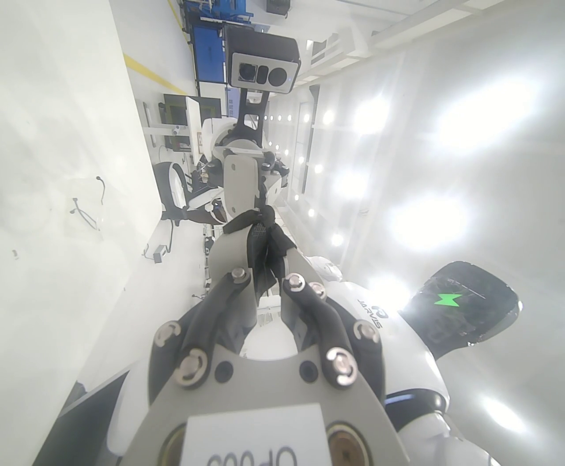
Question: In this picture, how far from the camera is the surface at (x=350, y=22)?
Answer: 3.77 meters.

Question: Which of the surface at (x=93, y=288) or the surface at (x=391, y=231) is the shorter distance from the camera?
Answer: The surface at (x=93, y=288).

Question: Tell me the distance from the viewpoint to the surface at (x=95, y=341).
Answer: 0.35 meters.

Question: How far from the camera would you say the surface at (x=359, y=142) is?
Answer: 4.02 meters.

Question: Along the viewing direction, how far away is the surface at (x=45, y=14)?
Answer: 0.29 meters.

Question: Any idea how far the surface at (x=95, y=341) is from the surface at (x=93, y=288)?
Answer: 0.09 meters.

